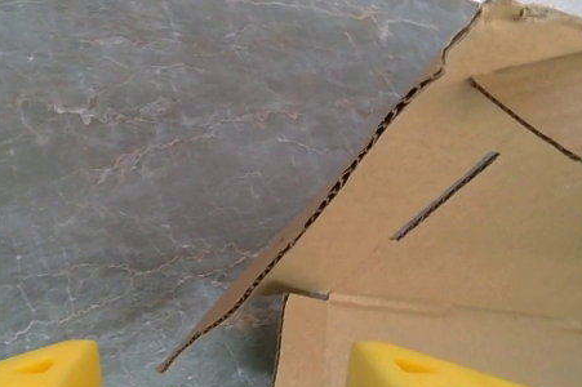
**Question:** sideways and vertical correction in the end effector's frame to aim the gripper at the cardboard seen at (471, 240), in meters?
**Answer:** You'd move 0.100m to the right and 0.040m down.

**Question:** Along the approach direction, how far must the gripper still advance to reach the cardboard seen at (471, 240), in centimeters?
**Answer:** Approximately 10.4cm.

